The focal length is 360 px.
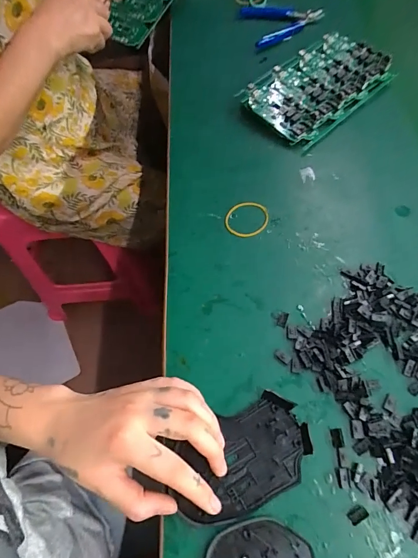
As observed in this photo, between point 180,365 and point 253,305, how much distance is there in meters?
0.090

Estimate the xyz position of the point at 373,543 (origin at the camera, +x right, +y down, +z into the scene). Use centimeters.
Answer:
(11.7, 18.8, 25.4)

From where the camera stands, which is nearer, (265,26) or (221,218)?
(221,218)

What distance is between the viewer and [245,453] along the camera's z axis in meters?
0.286

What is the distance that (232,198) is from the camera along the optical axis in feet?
1.340

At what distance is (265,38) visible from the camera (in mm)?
529

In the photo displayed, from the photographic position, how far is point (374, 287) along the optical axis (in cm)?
33.8

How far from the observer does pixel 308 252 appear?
0.371 m

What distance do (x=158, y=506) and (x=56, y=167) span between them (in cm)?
58.7

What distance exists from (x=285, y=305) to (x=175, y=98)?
43.2 cm

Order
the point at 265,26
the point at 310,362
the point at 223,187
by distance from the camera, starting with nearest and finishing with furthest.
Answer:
the point at 310,362 < the point at 223,187 < the point at 265,26

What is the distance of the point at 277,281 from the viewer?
0.358m

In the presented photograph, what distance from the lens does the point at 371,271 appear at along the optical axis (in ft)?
1.140

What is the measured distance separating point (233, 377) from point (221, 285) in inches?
3.63

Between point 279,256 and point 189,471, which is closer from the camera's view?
point 189,471

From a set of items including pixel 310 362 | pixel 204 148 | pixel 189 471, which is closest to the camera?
pixel 189 471

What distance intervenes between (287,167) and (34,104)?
0.408m

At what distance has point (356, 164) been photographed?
420 millimetres

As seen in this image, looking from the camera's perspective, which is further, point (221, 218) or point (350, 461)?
point (221, 218)

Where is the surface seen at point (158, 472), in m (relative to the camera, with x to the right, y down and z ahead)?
(-0.035, 0.135, 0.250)

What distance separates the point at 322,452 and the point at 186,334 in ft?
0.497

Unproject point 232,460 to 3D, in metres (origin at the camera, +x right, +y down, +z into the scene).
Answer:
(0.018, 0.144, 0.285)

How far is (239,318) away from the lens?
0.343 m
